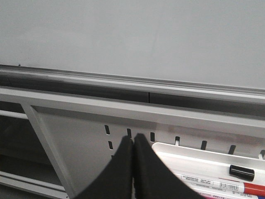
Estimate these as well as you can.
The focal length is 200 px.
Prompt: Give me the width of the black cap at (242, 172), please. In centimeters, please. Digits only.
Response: 1.7

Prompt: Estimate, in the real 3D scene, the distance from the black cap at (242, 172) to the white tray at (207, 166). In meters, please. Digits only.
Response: 0.049

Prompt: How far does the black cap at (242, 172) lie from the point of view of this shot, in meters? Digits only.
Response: 0.301

